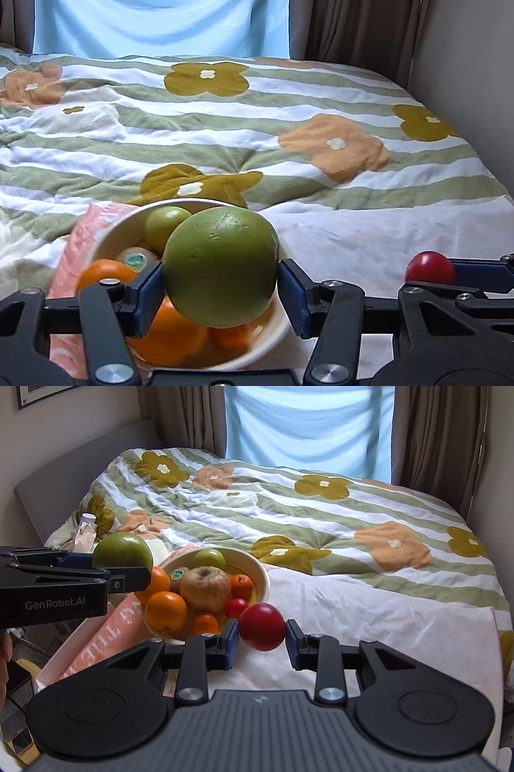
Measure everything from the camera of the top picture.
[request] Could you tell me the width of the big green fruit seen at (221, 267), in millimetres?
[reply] ~43 millimetres.
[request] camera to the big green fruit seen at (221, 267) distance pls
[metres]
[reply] ~0.127 metres.
